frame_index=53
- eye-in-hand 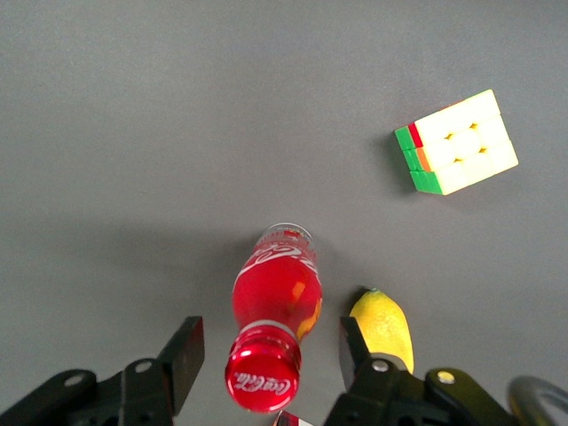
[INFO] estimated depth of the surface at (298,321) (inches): 6.1
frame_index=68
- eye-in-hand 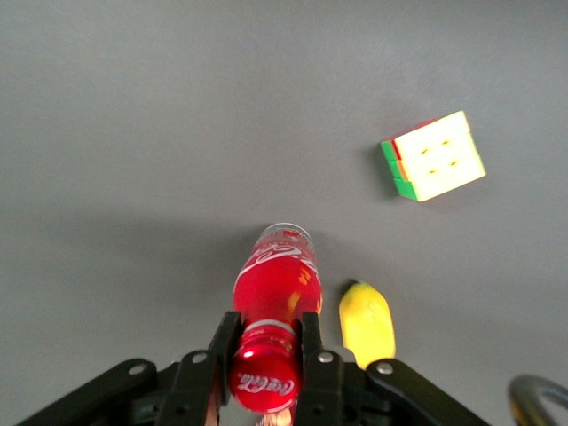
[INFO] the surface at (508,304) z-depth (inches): 13.9
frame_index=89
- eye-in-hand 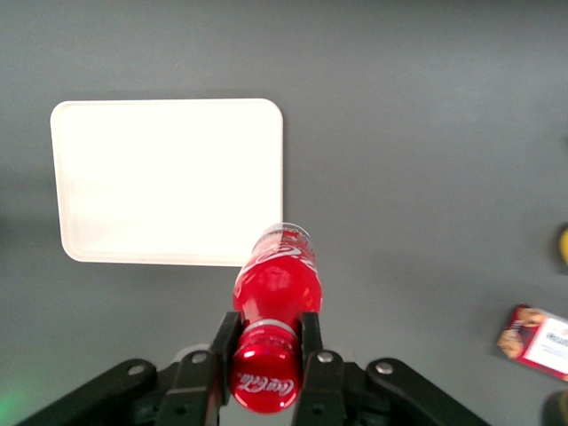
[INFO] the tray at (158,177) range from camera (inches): 21.9
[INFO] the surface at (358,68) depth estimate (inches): 20.3
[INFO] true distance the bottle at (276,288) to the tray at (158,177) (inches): 17.5
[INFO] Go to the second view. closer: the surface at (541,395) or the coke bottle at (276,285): coke bottle at (276,285)
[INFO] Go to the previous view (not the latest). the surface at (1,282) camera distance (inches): 14.2
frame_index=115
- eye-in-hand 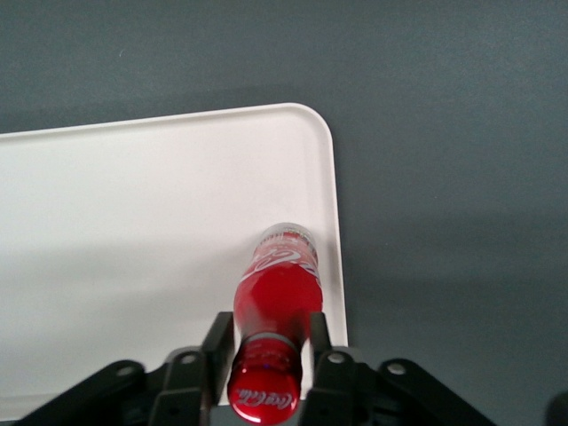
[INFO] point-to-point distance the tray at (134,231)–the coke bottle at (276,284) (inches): 7.3
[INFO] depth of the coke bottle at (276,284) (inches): 6.9
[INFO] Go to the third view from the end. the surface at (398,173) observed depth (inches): 12.3
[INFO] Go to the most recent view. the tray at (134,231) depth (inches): 12.0
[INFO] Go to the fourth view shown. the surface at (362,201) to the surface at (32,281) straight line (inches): 12.2
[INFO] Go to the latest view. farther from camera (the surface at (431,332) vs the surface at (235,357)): surface at (431,332)
